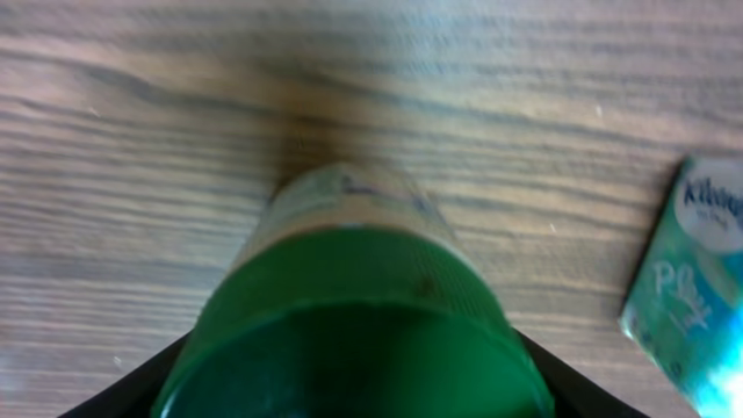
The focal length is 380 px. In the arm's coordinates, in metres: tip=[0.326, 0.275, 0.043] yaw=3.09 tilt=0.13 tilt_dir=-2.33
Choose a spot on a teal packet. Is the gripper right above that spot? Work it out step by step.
Teal packet: at (682, 315)
Where the gripper would land: (357, 259)
Gap right in the picture ≈ 0.107 m
Gap up in the picture ≈ -0.011 m
Picture right, in the arm's axes = (cos(yaw), sin(yaw)) = (cos(3.09), sin(3.09)) = (-0.999, 0.052)
Picture up, in the arm's axes = (-sin(yaw), cos(yaw)) = (-0.052, -0.999)
Move = gap right × picture right + gap up × picture up = 0.107 × (-0.999, 0.052) + (-0.011) × (-0.052, -0.999) = (-0.106, 0.017) m
Target = tip + move = (0.326, 0.275) + (-0.106, 0.017) = (0.220, 0.292) m
Distance to move = √((-0.106)² + 0.017²) = 0.107 m
Lined up (within 0.02 m)? 0.107 ≥ 0.02, so no
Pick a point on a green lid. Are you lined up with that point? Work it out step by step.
Green lid: at (352, 329)
Where the gripper would land: (357, 259)
Gap right in the picture ≈ -0.004 m
Gap up in the picture ≈ 0.025 m (measured parallel to the ground, though from here the point appears below the landing spot)
Picture right, in the arm's axes = (cos(yaw), sin(yaw)) = (cos(3.09), sin(3.09)) = (-0.999, 0.052)
Picture up, in the arm's axes = (-sin(yaw), cos(yaw)) = (-0.052, -0.999)
Move = gap right × picture right + gap up × picture up = -0.004 × (-0.999, 0.052) + 0.025 × (-0.052, -0.999) = (0.003, -0.025) m
Target = tip + move = (0.326, 0.275) + (0.003, -0.025) = (0.329, 0.250) m
Distance to move = √(0.003² + (-0.025)²) = 0.025 m
Lined up (within 0.02 m)? 0.025 ≥ 0.02, so no
